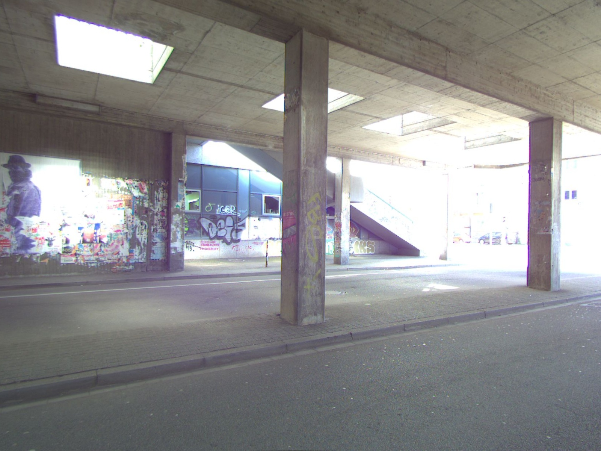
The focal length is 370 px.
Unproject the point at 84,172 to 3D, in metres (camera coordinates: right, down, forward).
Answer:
(-6.47, -1.53, 11.06)

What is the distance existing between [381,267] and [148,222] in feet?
28.9

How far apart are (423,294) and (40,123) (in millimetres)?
11117

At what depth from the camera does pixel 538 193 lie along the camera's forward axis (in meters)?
9.15

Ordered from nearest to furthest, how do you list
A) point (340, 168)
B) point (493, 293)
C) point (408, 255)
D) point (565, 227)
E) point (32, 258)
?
point (493, 293) → point (32, 258) → point (340, 168) → point (408, 255) → point (565, 227)

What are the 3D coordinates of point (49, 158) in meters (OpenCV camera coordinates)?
(-7.23, -1.84, 10.59)

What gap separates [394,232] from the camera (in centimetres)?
2023

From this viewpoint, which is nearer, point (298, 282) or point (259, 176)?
point (298, 282)

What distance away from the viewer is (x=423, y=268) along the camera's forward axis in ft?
46.4

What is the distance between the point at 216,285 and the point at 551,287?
820 centimetres

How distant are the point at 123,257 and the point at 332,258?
837cm

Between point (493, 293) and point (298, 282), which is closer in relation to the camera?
point (298, 282)

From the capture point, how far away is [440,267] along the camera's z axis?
15.1 metres

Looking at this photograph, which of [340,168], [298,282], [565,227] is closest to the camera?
[298,282]

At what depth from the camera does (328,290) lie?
8532 millimetres

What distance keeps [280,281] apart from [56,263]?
8.52 metres

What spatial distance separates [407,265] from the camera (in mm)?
16488

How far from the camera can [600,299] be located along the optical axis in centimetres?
804

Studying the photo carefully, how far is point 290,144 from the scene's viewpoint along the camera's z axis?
5.37 m

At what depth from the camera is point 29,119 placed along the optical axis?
408 inches

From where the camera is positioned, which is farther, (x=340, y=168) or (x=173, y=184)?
(x=340, y=168)

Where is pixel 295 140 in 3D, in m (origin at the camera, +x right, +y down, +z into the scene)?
(-0.07, -1.16, 5.24)

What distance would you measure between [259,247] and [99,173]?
326 inches
